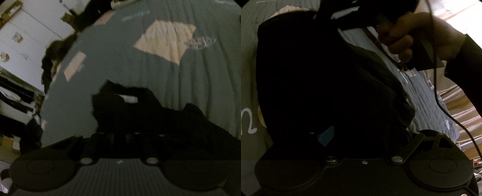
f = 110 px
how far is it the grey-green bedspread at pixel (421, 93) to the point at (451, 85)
34.4 inches
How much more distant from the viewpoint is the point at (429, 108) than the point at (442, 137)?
14.1 inches
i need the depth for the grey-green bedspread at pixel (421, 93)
18.2 inches
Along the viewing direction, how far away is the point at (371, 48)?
16.1 inches
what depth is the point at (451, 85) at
38.1 inches
